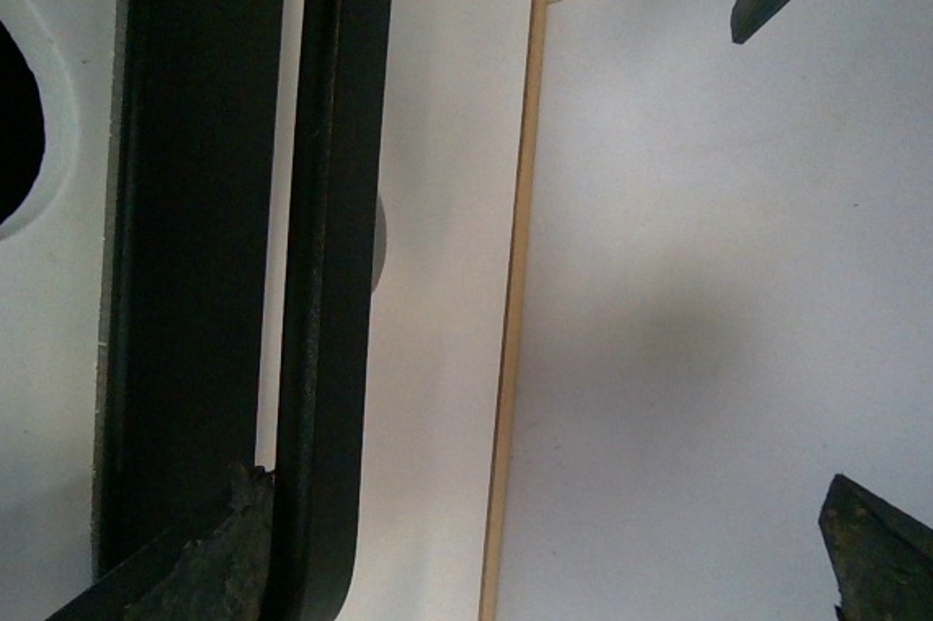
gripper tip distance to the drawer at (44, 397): 7.3cm
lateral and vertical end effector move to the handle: left by 3.1cm, then up by 3.0cm
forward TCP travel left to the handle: 0.5cm
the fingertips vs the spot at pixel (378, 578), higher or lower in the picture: higher
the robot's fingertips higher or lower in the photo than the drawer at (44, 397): lower
